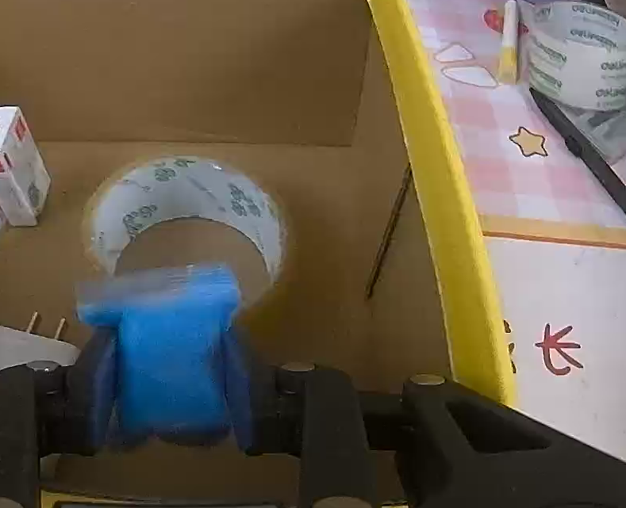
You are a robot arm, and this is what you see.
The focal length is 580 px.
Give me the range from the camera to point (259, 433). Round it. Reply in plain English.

Roughly 4 inches from the viewpoint.

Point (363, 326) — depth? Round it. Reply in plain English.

About 10 inches from the camera.

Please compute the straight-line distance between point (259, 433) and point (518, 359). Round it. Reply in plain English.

It comes to 8 inches.

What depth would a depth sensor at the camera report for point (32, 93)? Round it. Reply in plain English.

About 11 inches.

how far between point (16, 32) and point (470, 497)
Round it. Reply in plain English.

Approximately 11 inches.

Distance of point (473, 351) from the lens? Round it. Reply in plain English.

Somewhere near 5 inches.

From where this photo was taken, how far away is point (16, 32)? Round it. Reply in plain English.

10 inches, roughly.

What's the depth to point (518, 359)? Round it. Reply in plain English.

Approximately 10 inches.

